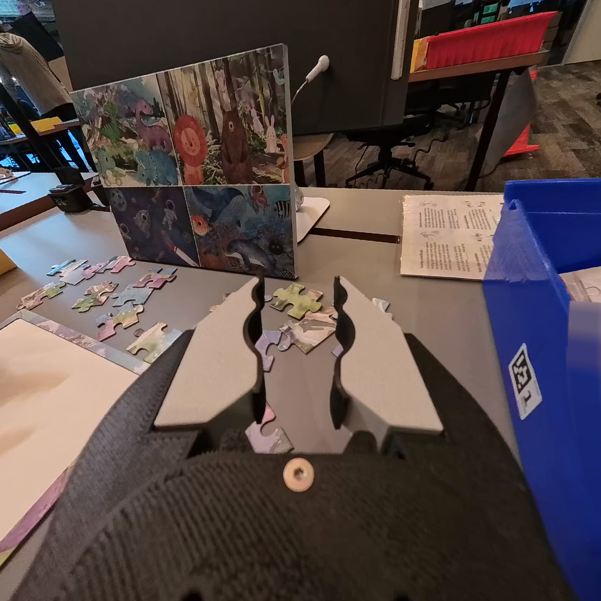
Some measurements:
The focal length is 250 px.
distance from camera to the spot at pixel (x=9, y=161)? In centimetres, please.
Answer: Approximately 346.3cm.
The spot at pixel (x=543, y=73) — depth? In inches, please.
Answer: Approximately 168.0in.
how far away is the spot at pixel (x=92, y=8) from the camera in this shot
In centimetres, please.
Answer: Approximately 31.1cm.
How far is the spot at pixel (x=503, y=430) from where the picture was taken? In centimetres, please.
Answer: Approximately 17.2cm.
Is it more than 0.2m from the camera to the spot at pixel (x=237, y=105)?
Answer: Yes.
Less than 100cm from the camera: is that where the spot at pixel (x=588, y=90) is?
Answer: No.
